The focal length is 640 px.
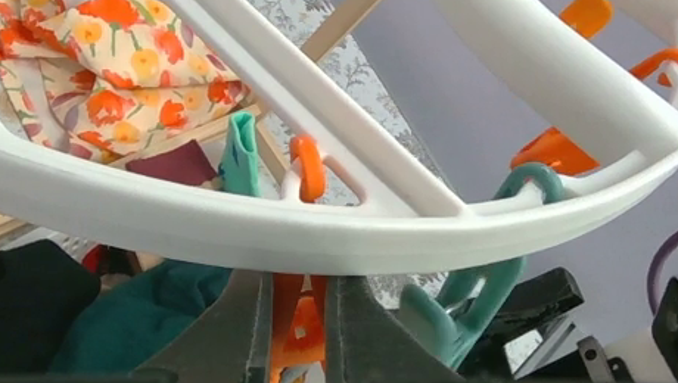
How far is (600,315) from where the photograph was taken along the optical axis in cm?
91.3

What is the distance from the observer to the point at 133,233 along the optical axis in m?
0.100

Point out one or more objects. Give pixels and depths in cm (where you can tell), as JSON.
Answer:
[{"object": "cloth", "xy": [114, 56], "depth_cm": 60.8}, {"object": "teal clip", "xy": [438, 314]}, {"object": "hanger", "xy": [128, 211]}]

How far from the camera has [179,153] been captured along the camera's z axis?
53.1 centimetres

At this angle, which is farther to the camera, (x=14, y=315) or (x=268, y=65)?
(x=14, y=315)

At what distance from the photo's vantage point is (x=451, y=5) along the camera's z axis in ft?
0.530

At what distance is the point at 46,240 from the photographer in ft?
1.415

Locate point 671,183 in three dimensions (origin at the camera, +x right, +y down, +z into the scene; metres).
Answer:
(0.407, -0.010, 0.789)

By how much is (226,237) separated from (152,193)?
1.5 cm

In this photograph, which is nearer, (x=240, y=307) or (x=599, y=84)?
(x=240, y=307)

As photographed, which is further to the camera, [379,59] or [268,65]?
[379,59]

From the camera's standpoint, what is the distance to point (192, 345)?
0.086 meters

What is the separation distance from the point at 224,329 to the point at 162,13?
1.951ft

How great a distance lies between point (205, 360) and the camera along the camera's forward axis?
81 millimetres

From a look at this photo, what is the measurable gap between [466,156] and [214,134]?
0.426m

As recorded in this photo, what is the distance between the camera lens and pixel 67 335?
424 mm

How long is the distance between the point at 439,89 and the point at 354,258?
85.6 cm

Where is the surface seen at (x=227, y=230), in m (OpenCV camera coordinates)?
(-0.018, 0.006, 0.103)
